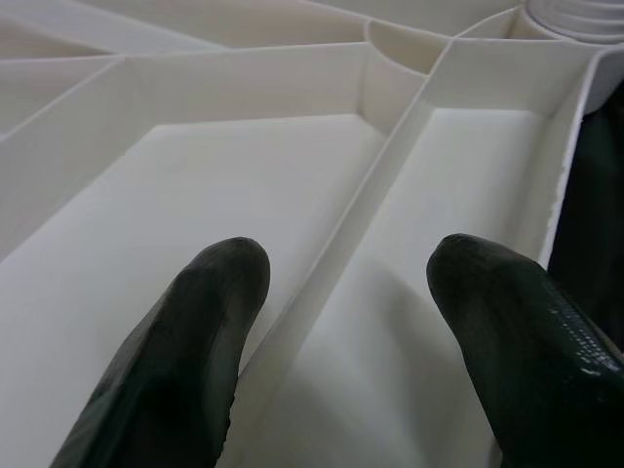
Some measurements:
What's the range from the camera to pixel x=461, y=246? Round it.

Depth: 9 centimeters.

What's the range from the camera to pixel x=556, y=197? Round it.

Depth: 13 centimeters.

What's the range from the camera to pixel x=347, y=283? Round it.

Depth: 13 centimeters.

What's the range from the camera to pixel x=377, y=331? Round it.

Depth: 12 centimeters.

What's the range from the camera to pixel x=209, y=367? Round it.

Depth: 6 centimeters.

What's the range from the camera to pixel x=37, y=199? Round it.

Depth: 17 centimeters.

